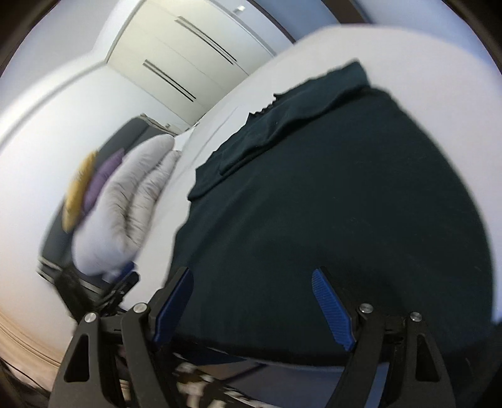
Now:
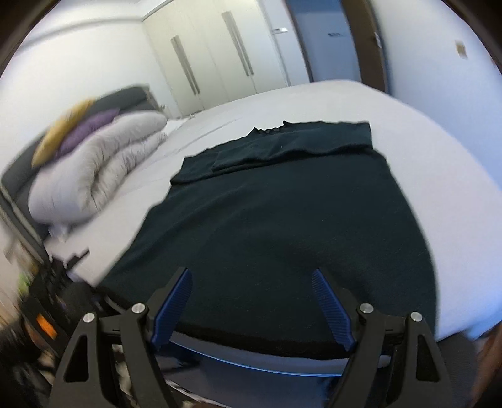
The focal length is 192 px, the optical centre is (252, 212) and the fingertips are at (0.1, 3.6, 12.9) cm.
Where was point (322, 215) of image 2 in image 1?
[331, 193]
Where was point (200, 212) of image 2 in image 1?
[216, 224]
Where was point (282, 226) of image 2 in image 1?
[290, 220]
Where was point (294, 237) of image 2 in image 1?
[303, 232]
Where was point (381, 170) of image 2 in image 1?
[388, 108]
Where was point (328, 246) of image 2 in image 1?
[343, 233]
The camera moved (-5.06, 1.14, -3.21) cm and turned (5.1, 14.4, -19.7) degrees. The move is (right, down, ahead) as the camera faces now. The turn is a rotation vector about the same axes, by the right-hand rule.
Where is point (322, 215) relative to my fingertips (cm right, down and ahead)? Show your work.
In image 1: (331, 193)
Lens distortion: small
Without the rotation = (331, 193) rotated by (-5.1, -14.4, 19.7) degrees = (279, 229)
Shift in x = 279 - 322 = -43 px
Pixels from centre = 279 - 252 = 27 px
Depth = (focal length * move right - pixels from centre * move ahead) / shift = (192 * (-5.06) - 27 * (-3.21)) / (-43) = (-971.52 - (-86.67)) / (-43) = -884.85 / (-43) = 20.6 cm
Right of the camera ~ 7.9 cm
Down from the camera ~ 0.3 cm
Offset = (right, down, depth) - fingertips = (7.9, 0.3, 20.6) - (0.1, 3.6, 12.9) = (7.8, -3.3, 7.7) cm
If I closed now, would that point be between the fingertips? no
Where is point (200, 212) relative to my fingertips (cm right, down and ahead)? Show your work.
In image 1: (216, 224)
Lens distortion: small
Without the rotation = (216, 224) rotated by (-5.1, -14.4, 19.7) degrees = (158, 220)
Shift in x = 158 - 200 = -42 px
Pixels from centre = 158 - 252 = -94 px
Depth = (focal length * move right - pixels from centre * move ahead) / shift = (192 * (-5.06) - (-94) * (-3.21)) / (-42) = (-971.52 - 301.74) / (-42) = -1273.26 / (-42) = 30.3 cm
Right of the camera = (x - centre x) * depth / focal length = (200 - 252) * 30.3 / 192 = -8.2 cm
Down from the camera = (y - centre y) * depth / focal length = (212 - 212) * 30.3 / 192 = 0.0 cm
Offset = (right, down, depth) - fingertips = (-8.2, 0.0, 30.3) - (0.1, 3.6, 12.9) = (-8.3, -3.6, 17.4) cm
If I closed now, would that point be between the fingertips? no
